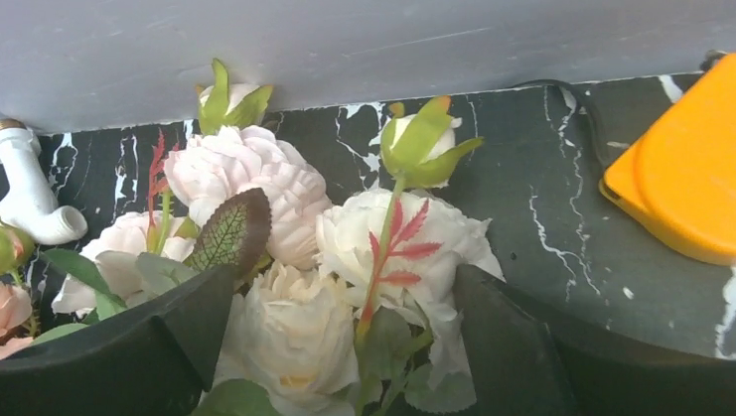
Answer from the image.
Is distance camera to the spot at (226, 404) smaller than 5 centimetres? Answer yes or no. no
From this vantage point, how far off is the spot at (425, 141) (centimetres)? The depth is 13.7 centimetres.
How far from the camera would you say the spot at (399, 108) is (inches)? Its depth is about 7.6 inches.
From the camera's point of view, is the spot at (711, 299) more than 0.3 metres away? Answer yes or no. no
